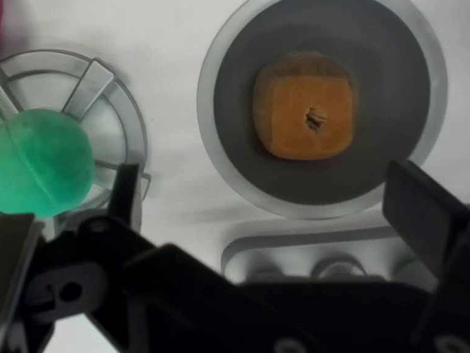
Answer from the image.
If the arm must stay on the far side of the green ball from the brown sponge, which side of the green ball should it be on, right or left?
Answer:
left
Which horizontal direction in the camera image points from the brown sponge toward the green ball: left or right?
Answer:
left
